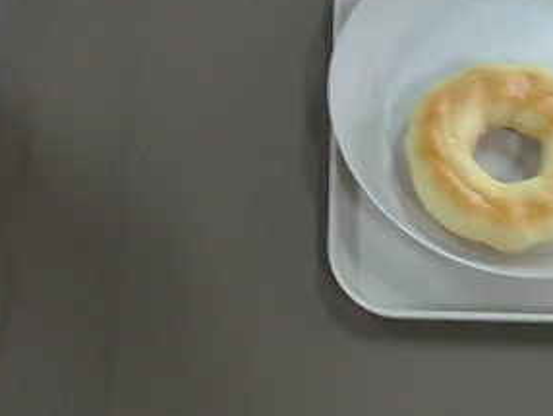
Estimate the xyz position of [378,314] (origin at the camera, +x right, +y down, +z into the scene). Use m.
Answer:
(0.051, 0.054, 0.448)

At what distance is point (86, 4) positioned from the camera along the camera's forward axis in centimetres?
53.3

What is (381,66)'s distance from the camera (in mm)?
498

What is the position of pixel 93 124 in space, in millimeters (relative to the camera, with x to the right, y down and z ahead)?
(-99, -45, 501)

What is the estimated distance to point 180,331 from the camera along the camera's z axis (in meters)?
0.452

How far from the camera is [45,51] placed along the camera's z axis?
522 millimetres

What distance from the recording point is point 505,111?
1.515 feet

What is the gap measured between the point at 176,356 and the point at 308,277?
0.251 feet

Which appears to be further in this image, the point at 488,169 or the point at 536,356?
the point at 488,169

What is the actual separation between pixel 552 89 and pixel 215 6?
19.8 centimetres

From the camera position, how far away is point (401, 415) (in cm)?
42.9

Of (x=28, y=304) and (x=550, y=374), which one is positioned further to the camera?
(x=28, y=304)

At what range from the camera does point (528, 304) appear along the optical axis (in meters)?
0.445

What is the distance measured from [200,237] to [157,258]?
0.079 ft

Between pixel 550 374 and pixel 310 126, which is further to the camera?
pixel 310 126

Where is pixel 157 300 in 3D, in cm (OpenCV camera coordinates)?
(-6.0, 4.7, 45.9)

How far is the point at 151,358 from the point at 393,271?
12.8cm

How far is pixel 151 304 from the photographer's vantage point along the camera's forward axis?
18.06 inches

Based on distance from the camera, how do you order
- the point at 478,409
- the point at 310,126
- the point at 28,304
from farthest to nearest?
the point at 310,126
the point at 28,304
the point at 478,409

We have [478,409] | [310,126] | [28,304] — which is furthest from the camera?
[310,126]

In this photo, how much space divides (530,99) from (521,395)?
0.497ft

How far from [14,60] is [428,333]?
0.903 feet

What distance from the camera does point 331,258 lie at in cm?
45.1
